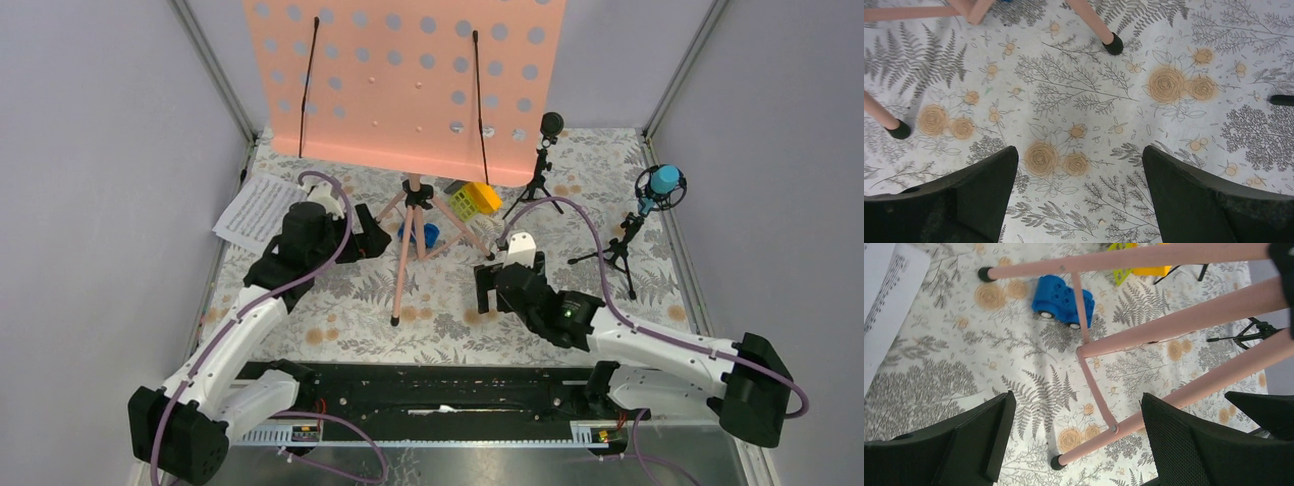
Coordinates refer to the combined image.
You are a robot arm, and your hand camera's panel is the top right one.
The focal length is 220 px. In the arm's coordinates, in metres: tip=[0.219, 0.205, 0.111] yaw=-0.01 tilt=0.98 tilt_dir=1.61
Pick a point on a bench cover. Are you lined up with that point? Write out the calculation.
Bench cover: at (1091, 101)
Going straight down, the gripper lands at: (1088, 148)
Offset right in the picture ≈ 0.005 m
Offset up in the picture ≈ 0.056 m
Picture right, in the arm's axes = (cos(yaw), sin(yaw)) = (cos(-0.01), sin(-0.01)) = (1.000, -0.010)
Picture up, in the arm's axes = (-sin(yaw), cos(yaw)) = (0.010, 1.000)
Move = offset right × picture right + offset up × picture up = 0.005 × (1.000, -0.010) + 0.056 × (0.010, 1.000) = (0.006, 0.056) m
Goal = tip + move = (0.219, 0.205) + (0.006, 0.056) = (0.225, 0.261) m
Distance to move = √(0.006² + 0.056²) = 0.056 m
Lined up (within 0.02 m)? 0.056 ≥ 0.02, so no
